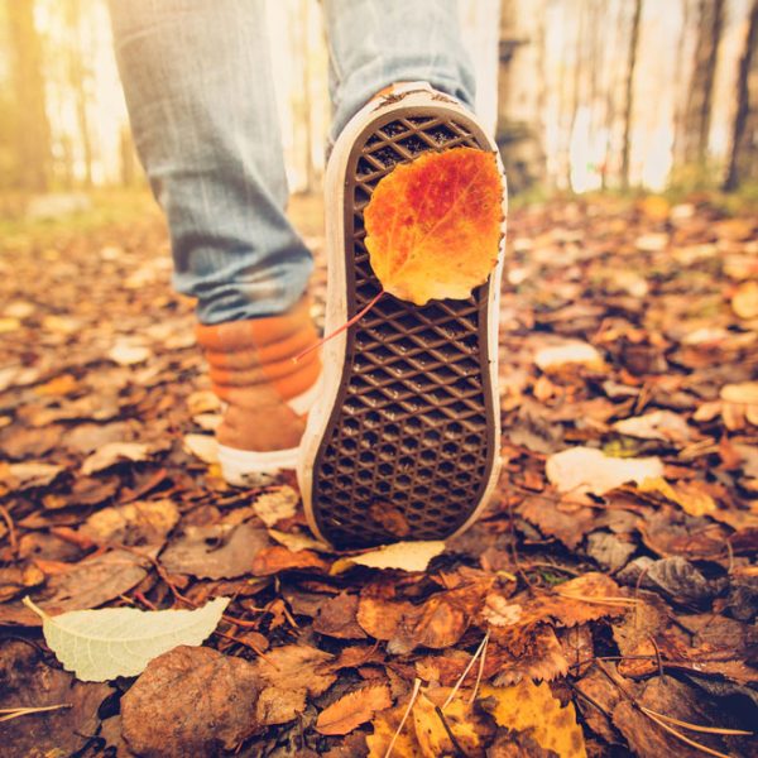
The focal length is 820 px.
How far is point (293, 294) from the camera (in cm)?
53.0
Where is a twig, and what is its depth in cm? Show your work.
Location: (695, 725)
Endpoints: (639, 708), (749, 735)
Size in pixels = sqrt((749 - 639)^2 + (735 - 708)^2) = 113 px
Real size: about 5.1 cm
Depth = focal length * real size / size in pixels = 820 * 5.1 / 113 = 37.0 cm
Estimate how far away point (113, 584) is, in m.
0.48
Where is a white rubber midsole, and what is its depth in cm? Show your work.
Location: (339, 291)
Endpoints: (327, 541), (396, 90)
Size in pixels = sqrt((396 - 327)^2 + (541 - 90)^2) = 456 px
Real size: about 23.7 cm
Depth = focal length * real size / size in pixels = 820 * 23.7 / 456 = 42.6 cm
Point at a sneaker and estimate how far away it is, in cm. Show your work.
Location: (401, 356)
Endpoints: (397, 87), (401, 538)
Size in pixels = sqrt((401 - 397)^2 + (538 - 87)^2) = 451 px
Real size: about 24.3 cm
Depth = focal length * real size / size in pixels = 820 * 24.3 / 451 = 44.2 cm
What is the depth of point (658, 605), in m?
0.43
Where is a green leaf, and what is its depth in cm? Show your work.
Location: (123, 636)
Endpoints: (49, 646), (219, 620)
Size in pixels = sqrt((219 - 49)^2 + (646 - 620)^2) = 172 px
Real size: about 8.8 cm
Depth = focal length * real size / size in pixels = 820 * 8.8 / 172 = 42.0 cm
